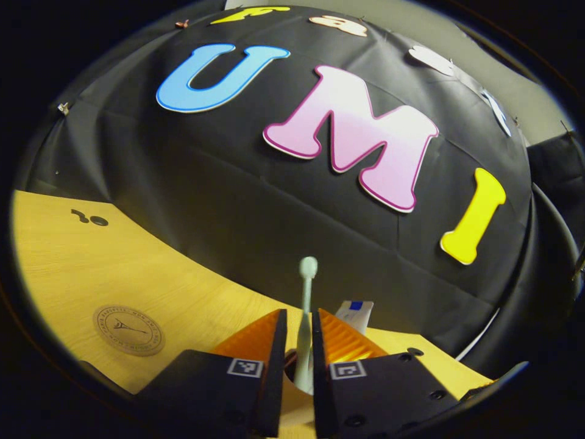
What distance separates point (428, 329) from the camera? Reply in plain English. Seen from the camera, point (428, 329) lies at a depth of 16.9 inches.
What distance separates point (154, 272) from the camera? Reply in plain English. Seen from the camera, point (154, 272) lies at a depth of 11.2 inches.
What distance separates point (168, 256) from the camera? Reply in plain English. Seen from the camera, point (168, 256) lies at a depth of 14.7 inches.
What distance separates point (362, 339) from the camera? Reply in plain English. Seen from the camera, point (362, 339) lies at a depth of 3.3 inches.
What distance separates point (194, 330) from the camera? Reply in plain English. Seen from the camera, point (194, 330) lies at a depth of 8.0 inches.
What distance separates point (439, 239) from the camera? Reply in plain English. Seen from the camera, point (439, 239) lies at a depth of 15.1 inches.
